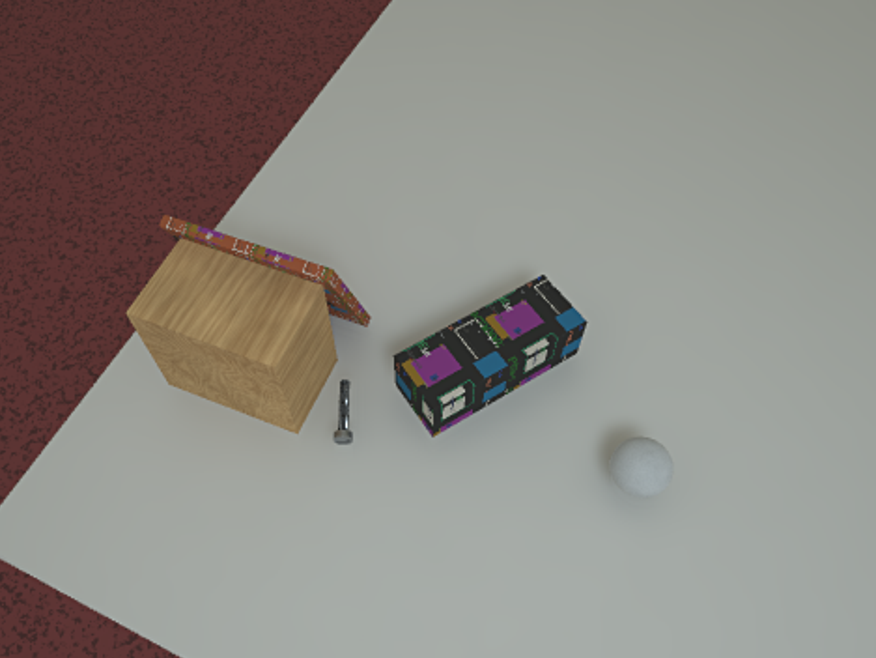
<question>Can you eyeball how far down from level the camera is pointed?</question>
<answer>57 deg</answer>
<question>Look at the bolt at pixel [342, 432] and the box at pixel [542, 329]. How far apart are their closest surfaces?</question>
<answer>1.4 in</answer>
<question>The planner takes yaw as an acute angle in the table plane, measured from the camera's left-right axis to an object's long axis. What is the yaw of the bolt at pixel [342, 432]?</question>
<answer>88 deg</answer>
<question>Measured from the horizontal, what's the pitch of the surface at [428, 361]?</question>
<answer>0 deg</answer>
